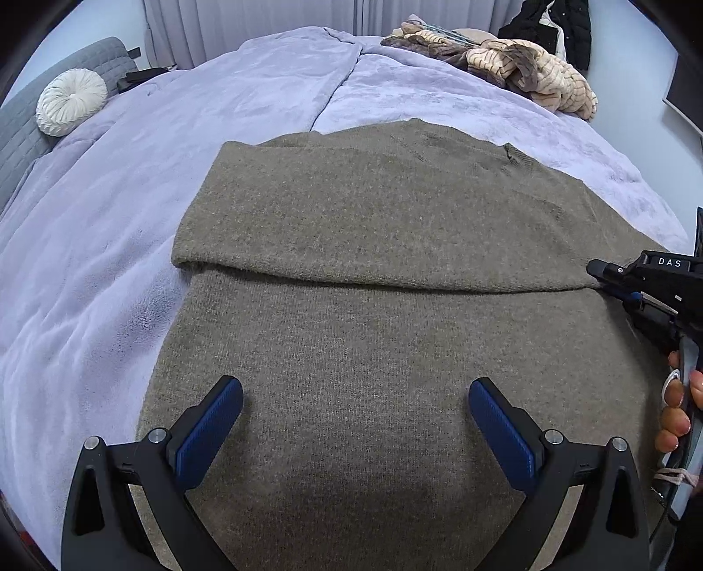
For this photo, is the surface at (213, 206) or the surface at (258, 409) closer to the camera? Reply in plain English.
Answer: The surface at (258, 409) is nearer.
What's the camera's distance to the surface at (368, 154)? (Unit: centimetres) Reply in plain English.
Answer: Roughly 20.8cm.
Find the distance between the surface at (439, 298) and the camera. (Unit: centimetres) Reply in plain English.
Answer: Around 15.0cm.
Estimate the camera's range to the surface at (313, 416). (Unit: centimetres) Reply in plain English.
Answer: It's roughly 11.4cm from the lens.
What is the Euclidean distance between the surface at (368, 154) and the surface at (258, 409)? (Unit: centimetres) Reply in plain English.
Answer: 20.7cm or so.
